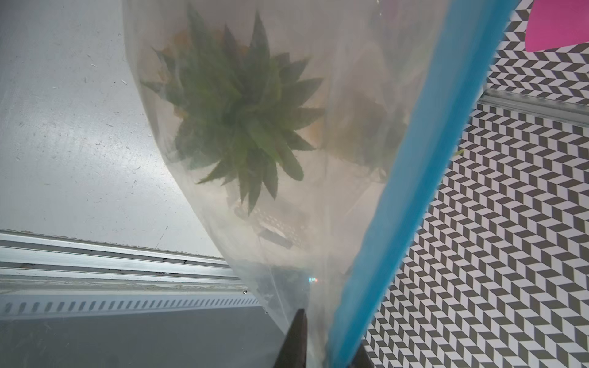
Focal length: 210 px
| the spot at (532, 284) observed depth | 0.484m |
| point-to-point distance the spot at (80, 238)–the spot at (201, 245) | 0.158m |
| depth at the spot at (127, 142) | 0.254m |
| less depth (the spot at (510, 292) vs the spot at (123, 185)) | the spot at (123, 185) |
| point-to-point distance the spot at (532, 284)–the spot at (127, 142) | 0.832m |
